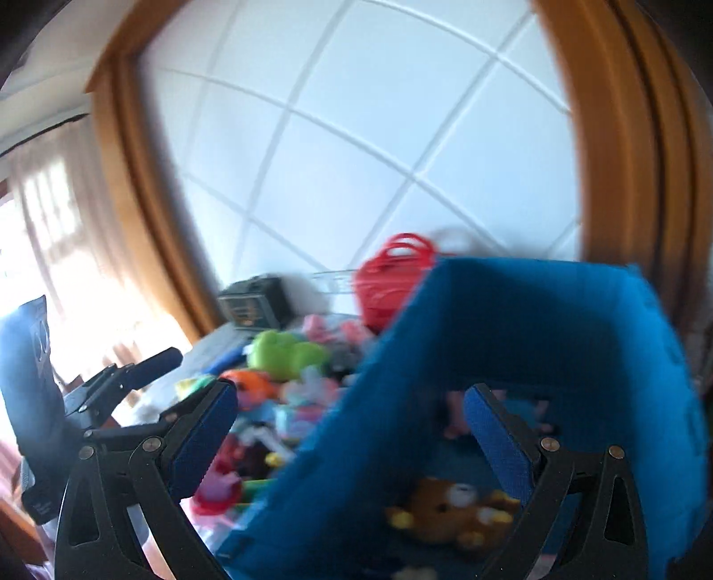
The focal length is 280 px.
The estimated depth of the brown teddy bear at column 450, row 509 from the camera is 29 cm.
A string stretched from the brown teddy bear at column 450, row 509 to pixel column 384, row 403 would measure 20 cm.
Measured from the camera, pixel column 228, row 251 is 109 cm away.
